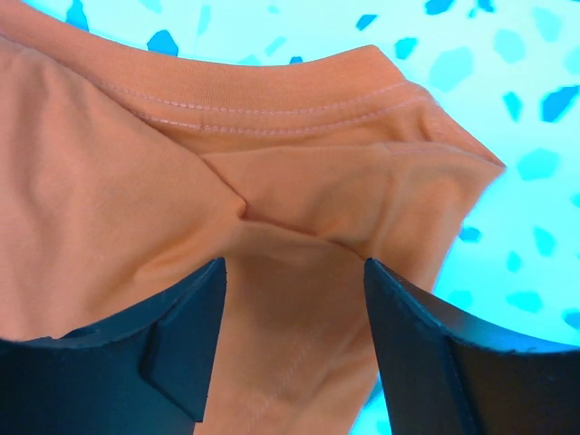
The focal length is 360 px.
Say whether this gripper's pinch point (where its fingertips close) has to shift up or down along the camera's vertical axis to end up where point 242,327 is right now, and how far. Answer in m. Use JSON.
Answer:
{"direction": "down", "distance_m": 0.030}

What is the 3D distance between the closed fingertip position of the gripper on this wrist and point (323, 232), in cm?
2.0

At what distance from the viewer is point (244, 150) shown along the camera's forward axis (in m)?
0.157

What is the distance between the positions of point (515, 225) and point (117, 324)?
0.544 ft

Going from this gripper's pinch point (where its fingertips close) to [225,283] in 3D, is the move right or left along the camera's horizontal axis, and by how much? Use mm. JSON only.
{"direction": "left", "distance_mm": 28}

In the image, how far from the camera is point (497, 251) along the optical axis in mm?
166

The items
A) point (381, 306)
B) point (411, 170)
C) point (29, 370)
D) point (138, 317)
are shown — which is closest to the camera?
point (29, 370)

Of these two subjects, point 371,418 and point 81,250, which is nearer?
point 81,250

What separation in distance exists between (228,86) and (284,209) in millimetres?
59

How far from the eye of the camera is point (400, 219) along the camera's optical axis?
0.153 meters

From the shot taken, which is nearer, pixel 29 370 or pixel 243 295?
pixel 29 370

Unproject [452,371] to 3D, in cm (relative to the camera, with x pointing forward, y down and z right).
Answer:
(6.5, 2.7, 2.9)

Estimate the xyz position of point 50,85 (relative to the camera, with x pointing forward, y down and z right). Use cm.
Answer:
(14.0, -5.5, -9.9)

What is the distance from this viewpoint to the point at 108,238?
0.497 ft

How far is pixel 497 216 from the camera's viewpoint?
163 mm

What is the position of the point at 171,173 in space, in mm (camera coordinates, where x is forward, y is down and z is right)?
(150, -21, -53)

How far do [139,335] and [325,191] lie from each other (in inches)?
3.89

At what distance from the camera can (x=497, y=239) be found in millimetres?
165

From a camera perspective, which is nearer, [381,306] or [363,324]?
[381,306]

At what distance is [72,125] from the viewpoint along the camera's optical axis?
0.144 m

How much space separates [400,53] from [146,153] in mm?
117

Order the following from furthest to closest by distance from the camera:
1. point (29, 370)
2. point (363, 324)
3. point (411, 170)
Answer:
point (363, 324) → point (411, 170) → point (29, 370)

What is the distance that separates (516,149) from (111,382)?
17.4 cm

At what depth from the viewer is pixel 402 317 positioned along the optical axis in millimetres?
96

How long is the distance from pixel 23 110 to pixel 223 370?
0.453 ft

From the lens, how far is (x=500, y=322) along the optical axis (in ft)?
0.559

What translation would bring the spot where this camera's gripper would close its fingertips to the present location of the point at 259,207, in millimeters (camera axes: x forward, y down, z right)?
(6, -25, -15)
